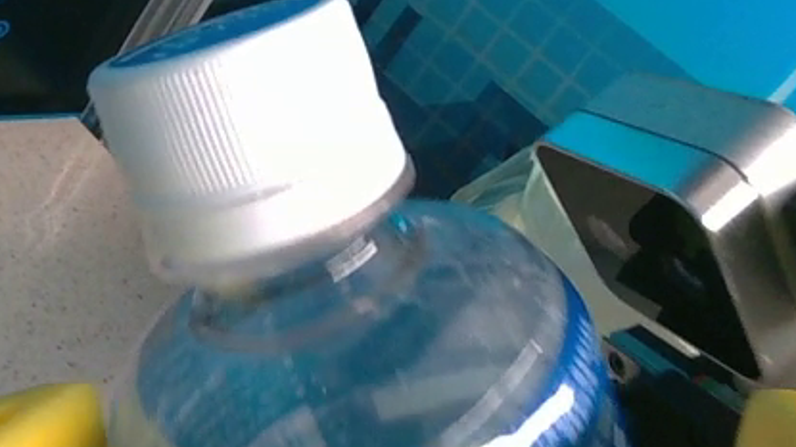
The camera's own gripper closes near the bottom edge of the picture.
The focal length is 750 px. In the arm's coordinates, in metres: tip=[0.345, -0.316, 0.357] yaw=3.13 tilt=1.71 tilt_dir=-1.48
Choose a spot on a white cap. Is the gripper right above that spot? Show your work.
White cap: pixel (250, 133)
Spot straight below the gripper: (420, 426)
Gap right in the picture ≈ -0.037 m
Gap up in the picture ≈ -0.003 m
Picture right, in the arm's axes = (cos(yaw), sin(yaw)) = (cos(3.13), sin(3.13)) = (-1.000, 0.012)
Picture up, in the arm's axes = (-sin(yaw), cos(yaw)) = (-0.012, -1.000)
Move = gap right × picture right + gap up × picture up = -0.037 × (-1.000, 0.012) + (-0.003) × (-0.012, -1.000) = (0.037, 0.003) m
New position = tip + move = (0.345, -0.316) + (0.037, 0.003) = (0.382, -0.313) m
Length of the move = √(0.037² + 0.003²) = 0.037 m
Lined up (within 0.02 m)? 0.037 ≥ 0.02, so no
